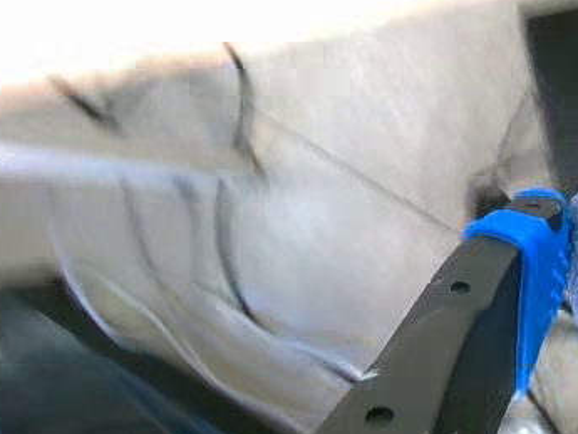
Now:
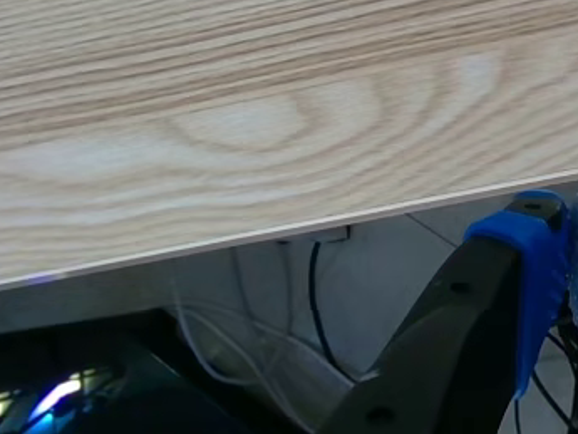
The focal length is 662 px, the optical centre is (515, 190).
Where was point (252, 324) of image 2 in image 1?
[152, 274]
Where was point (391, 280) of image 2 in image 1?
[305, 221]
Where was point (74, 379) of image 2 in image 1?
out of view
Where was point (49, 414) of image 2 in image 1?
out of view
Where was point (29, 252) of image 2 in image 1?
out of view
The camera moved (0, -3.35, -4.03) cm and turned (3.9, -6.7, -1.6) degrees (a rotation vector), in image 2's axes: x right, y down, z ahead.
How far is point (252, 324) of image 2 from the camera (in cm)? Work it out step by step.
Match in image 1: (152, 274)
Lens distortion: small
Without the rotation = (152, 274) rotated by (-3.9, 6.7, 1.6) degrees = (241, 306)
Disparity in y = 306 - 324 = -18 px
Pixels from centre = 306 - 190 = 116 px
Depth = (focal length * move down - pixels from centre * move ahead) / disparity = (662 * (-3.35) - 116 * (-4.03)) / (-18) = (-2217.7 - (-467.48)) / (-18) = -1750.22 / (-18) = 97.2 cm
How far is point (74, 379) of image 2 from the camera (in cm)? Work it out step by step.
Match in image 1: out of view, so can't triangulate
Depth ~ 81.3 cm
